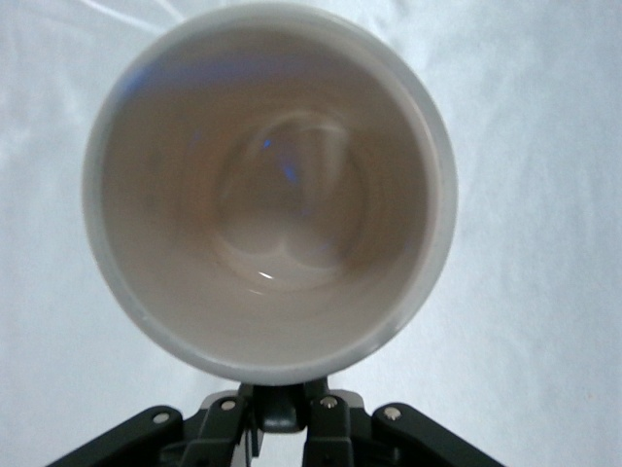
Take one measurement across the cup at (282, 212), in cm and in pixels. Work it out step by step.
Real span ≈ 10.5 cm
Edges: (168, 34), (372, 351)
Span in the image = √((372 − 168)² + (351 − 34)²) = 377 px
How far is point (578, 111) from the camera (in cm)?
27.3
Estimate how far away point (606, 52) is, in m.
0.272
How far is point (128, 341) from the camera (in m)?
0.273
